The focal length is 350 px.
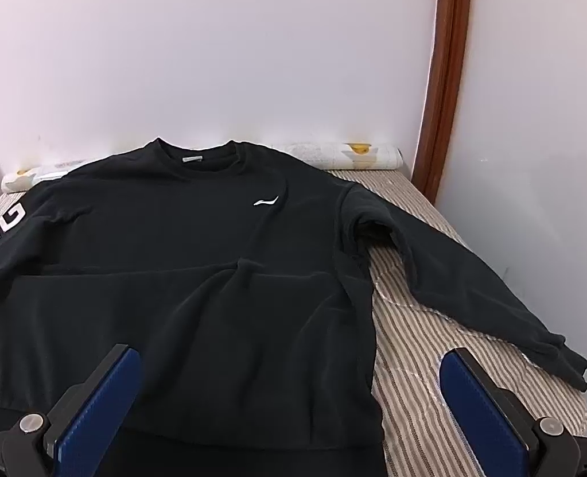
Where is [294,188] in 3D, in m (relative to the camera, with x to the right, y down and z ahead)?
(0.001, -0.087, 0.623)

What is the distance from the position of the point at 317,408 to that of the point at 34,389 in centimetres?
27.6

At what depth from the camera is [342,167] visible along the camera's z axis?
721mm

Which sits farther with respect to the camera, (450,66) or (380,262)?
(450,66)

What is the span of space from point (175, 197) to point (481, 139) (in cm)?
59.0

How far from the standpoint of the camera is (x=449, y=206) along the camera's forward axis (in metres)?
0.74

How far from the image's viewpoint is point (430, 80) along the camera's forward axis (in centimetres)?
70.7

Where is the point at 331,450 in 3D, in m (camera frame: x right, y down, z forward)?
(0.032, 0.172, 0.254)

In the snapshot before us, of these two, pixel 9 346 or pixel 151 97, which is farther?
pixel 151 97

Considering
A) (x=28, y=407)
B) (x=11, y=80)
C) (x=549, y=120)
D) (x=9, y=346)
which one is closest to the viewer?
(x=28, y=407)

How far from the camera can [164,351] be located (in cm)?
30.1

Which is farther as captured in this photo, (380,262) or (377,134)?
(377,134)

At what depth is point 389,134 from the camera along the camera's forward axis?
76.0cm

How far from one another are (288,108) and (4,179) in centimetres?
65.8

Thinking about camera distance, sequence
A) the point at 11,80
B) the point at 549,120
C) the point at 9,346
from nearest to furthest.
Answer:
the point at 9,346, the point at 549,120, the point at 11,80

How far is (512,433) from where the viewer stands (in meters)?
0.06

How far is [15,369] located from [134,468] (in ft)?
0.59

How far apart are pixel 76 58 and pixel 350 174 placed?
2.022 feet

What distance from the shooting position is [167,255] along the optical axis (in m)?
0.46

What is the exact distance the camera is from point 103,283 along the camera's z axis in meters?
0.37

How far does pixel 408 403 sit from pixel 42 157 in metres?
0.82

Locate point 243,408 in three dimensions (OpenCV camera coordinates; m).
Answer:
(-0.042, 0.143, 0.275)

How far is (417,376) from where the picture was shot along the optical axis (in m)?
0.32
